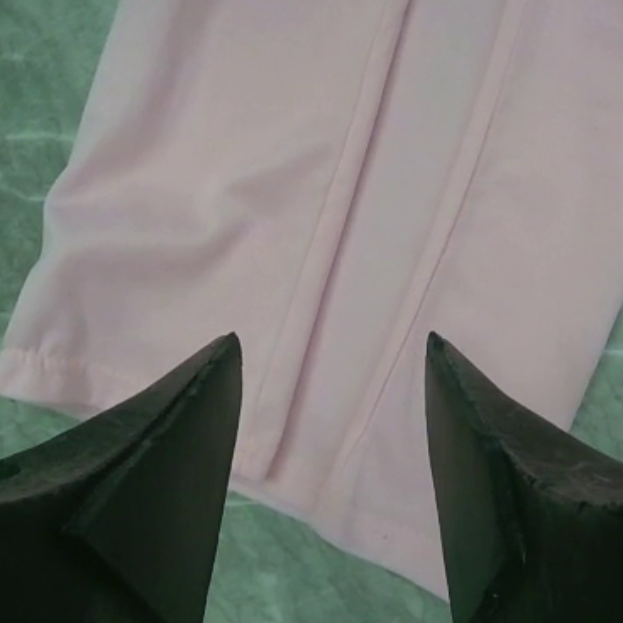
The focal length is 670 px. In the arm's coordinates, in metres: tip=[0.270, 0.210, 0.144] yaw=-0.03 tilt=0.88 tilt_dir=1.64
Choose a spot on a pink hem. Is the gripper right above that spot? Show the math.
Pink hem: pixel (356, 376)
Spot straight below the gripper: (382, 314)
Error right in the image ≈ -0.011 m
Error up in the image ≈ -0.026 m
Image right, in the arm's axes = (cos(yaw), sin(yaw)) = (cos(-0.03), sin(-0.03)) = (1.000, -0.030)
Image up, in the arm's axes = (-sin(yaw), cos(yaw)) = (0.030, 1.000)
Move = error right × image right + error up × image up = -0.011 × (1.000, -0.030) + (-0.026) × (0.030, 1.000) = (-0.012, -0.026) m
New position = tip + move = (0.270, 0.210) + (-0.012, -0.026) = (0.258, 0.184) m
Length of the move = √((-0.012)² + (-0.026)²) = 0.029 m
Lined up (within 0.02 m)? 0.029 ≥ 0.02, so no
